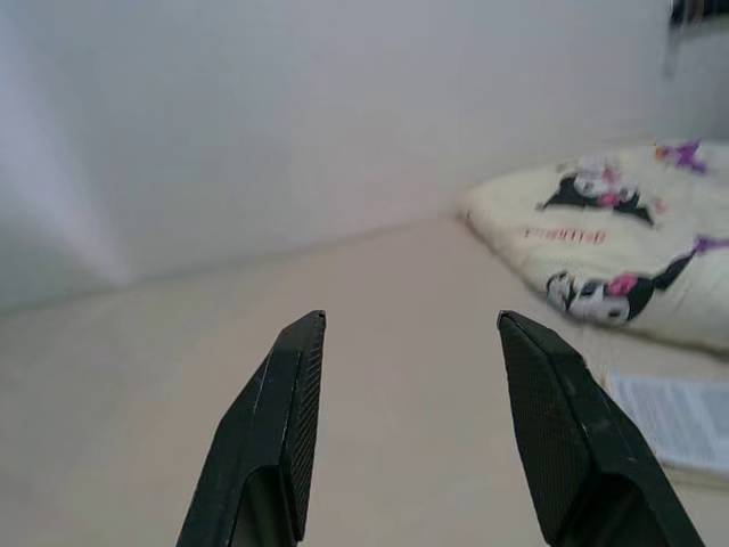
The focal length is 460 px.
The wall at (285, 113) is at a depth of 88.3 cm.
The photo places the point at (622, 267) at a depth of 66.1 cm.
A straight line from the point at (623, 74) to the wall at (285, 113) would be 72.9 cm long.
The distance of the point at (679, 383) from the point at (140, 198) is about 93.9 cm.
